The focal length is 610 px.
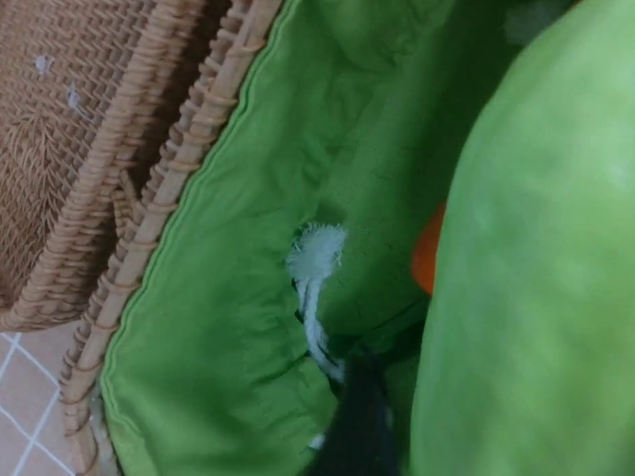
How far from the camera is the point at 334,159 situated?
228 mm

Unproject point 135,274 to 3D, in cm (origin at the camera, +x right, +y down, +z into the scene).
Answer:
(-4.7, 1.0, 15.9)

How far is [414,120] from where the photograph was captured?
217 millimetres

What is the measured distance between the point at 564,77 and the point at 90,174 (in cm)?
14.3

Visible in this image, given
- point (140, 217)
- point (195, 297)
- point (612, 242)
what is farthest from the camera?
point (195, 297)

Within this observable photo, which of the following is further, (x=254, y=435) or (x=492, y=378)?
(x=254, y=435)

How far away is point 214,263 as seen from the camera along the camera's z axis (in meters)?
0.203

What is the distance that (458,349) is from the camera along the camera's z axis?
9.7 cm

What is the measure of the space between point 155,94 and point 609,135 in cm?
13.3

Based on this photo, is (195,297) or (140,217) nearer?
(140,217)

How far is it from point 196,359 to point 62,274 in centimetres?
5.5

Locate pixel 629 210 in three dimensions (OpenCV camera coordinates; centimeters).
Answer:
(4.2, -0.4, 8.5)

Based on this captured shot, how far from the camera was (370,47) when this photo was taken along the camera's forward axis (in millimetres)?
195

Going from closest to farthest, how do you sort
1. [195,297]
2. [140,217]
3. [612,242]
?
[612,242]
[140,217]
[195,297]

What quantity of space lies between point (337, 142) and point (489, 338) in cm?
14.1

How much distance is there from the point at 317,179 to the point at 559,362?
0.497 ft

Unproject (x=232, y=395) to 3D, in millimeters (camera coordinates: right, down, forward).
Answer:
(-31, 57, 221)

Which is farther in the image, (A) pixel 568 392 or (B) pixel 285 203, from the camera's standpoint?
(B) pixel 285 203

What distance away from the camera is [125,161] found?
0.619ft

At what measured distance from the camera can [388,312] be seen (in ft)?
0.780

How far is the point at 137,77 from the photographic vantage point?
0.175 m

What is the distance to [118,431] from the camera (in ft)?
0.587

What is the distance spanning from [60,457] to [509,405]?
334 millimetres
